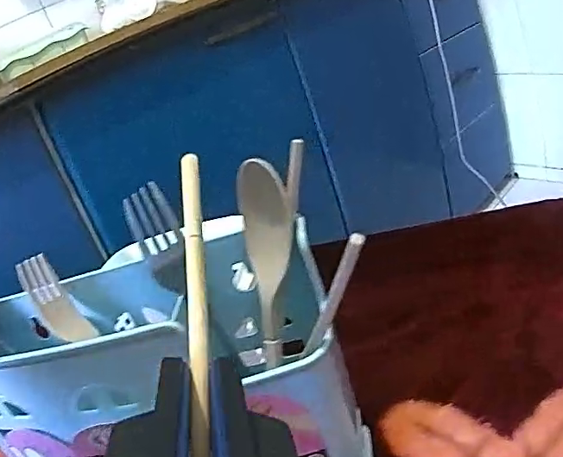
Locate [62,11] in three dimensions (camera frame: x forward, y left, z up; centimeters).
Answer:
(111.9, 50.9, 53.1)

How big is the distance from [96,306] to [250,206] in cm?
10.2

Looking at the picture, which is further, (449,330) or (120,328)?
(449,330)

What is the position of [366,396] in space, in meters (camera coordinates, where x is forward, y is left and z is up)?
(0.312, -0.055, -0.102)

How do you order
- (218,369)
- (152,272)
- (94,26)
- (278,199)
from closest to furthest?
(218,369), (278,199), (152,272), (94,26)

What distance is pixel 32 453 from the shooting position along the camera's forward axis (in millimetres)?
229

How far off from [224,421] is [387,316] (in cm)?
29.3

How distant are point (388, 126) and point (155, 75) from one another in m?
0.57

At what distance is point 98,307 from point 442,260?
27.0 cm

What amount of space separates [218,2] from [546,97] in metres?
1.06

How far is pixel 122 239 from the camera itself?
0.78 m

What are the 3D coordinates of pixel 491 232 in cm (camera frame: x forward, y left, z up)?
(42.2, -17.8, -0.3)

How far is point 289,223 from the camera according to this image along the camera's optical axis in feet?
0.72

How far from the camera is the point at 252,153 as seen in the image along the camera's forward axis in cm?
91.3

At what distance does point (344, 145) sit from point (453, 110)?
17.20 inches

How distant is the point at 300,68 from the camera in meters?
0.96

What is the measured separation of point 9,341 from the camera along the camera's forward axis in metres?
0.27

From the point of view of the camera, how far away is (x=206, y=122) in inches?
33.17

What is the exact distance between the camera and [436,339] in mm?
336

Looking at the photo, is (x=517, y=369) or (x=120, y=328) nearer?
(x=120, y=328)

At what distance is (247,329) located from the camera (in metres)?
0.26

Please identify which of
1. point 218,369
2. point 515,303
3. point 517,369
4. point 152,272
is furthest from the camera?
point 515,303

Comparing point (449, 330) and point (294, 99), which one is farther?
point (294, 99)
